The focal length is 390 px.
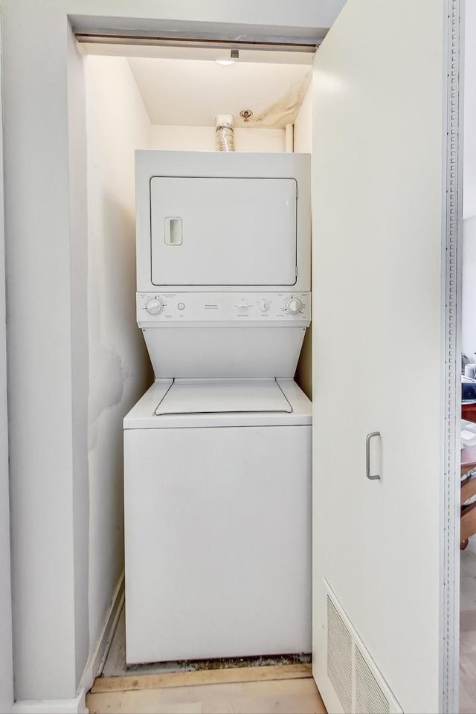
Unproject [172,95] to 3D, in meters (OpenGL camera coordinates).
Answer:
(-0.41, 1.65, -2.43)

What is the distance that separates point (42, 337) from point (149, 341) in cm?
65

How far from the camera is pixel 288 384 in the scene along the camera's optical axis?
2141 millimetres

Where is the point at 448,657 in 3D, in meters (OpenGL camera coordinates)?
(0.44, -0.63, -0.81)

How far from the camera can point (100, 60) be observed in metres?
1.78

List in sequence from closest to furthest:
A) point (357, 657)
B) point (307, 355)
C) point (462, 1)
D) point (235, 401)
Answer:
point (462, 1) → point (357, 657) → point (235, 401) → point (307, 355)

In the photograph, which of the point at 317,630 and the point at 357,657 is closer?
the point at 357,657

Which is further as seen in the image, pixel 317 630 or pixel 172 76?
pixel 172 76

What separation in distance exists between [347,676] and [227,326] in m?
1.44

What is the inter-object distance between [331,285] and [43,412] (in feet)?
3.75

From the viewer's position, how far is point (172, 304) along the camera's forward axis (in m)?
1.89

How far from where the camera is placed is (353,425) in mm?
1199

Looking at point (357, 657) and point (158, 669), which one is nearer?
point (357, 657)

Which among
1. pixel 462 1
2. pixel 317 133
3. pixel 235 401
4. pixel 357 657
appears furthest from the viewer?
pixel 235 401

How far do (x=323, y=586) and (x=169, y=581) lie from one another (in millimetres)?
631

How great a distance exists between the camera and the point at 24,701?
142cm

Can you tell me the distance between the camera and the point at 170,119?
2.72 meters

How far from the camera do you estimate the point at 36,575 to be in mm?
1432

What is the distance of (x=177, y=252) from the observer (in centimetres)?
188

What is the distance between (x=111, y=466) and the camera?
74.2 inches

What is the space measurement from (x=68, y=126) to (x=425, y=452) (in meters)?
1.55

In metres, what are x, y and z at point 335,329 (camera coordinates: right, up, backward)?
(0.34, 0.09, -1.33)

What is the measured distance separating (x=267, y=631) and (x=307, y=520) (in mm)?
501
